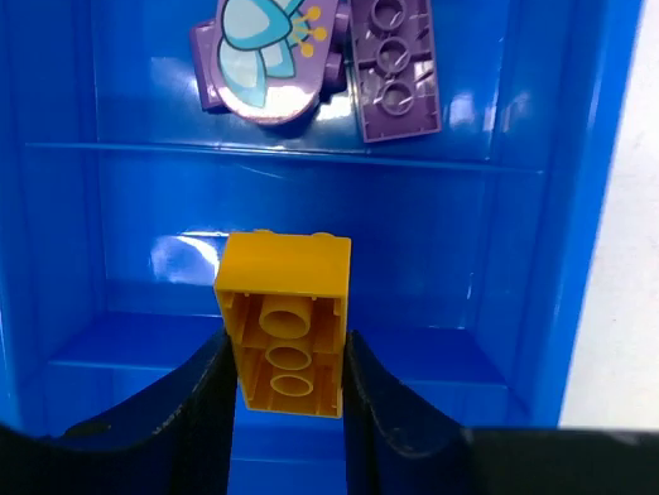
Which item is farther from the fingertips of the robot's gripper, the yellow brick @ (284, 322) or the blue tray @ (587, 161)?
blue tray
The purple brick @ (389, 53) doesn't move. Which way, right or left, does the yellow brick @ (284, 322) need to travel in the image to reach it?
right
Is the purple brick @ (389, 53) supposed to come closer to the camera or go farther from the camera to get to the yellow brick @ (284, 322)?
closer
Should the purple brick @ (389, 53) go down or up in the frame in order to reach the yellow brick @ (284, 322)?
down
